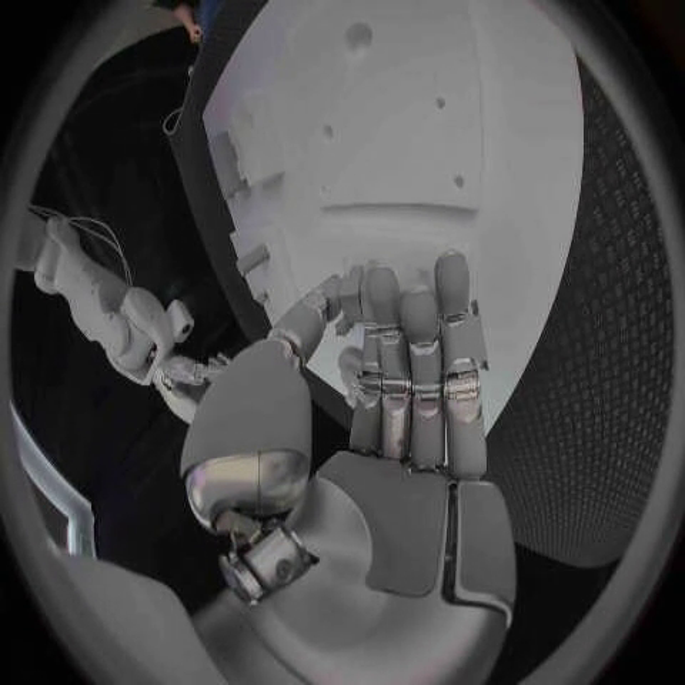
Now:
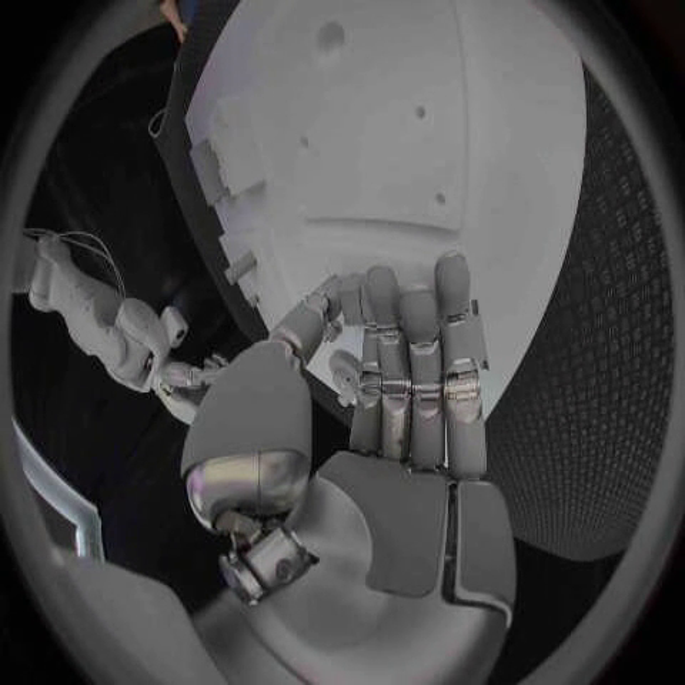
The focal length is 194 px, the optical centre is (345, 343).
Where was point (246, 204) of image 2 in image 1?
[261, 197]
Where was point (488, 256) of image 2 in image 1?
[503, 243]
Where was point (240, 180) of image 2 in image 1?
[258, 172]
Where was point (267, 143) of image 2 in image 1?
[288, 134]
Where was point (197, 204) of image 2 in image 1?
[209, 200]
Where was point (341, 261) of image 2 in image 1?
[357, 250]
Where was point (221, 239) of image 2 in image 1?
[232, 235]
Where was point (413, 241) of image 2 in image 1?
[430, 229]
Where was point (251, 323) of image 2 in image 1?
[256, 320]
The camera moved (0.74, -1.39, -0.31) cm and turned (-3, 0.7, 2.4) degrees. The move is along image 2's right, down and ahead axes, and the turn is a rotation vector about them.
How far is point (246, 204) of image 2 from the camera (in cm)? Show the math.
Match in image 1: (261, 197)
Lens distortion: too large to triangulate
Depth ≈ 17.6 cm
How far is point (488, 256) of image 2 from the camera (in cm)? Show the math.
Match in image 1: (503, 243)
Lens distortion: too large to triangulate
Depth ≈ 7.6 cm
